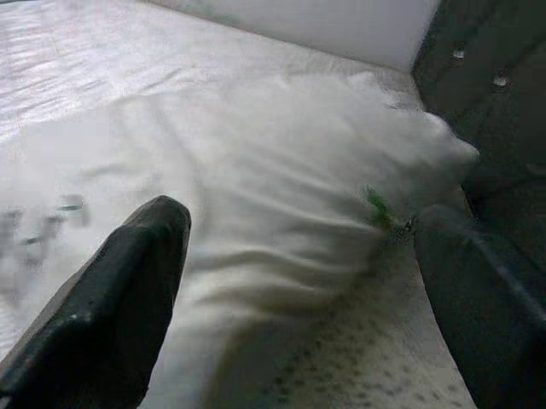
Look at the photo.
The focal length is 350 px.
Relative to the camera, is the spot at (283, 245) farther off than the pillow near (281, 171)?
No.
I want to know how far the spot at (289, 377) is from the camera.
About 32.0 cm.
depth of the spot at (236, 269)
About 22.1 cm.
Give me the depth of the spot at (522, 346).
About 6.1 cm.
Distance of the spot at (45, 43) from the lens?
About 81.0 cm.
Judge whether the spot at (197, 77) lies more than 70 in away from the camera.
No.
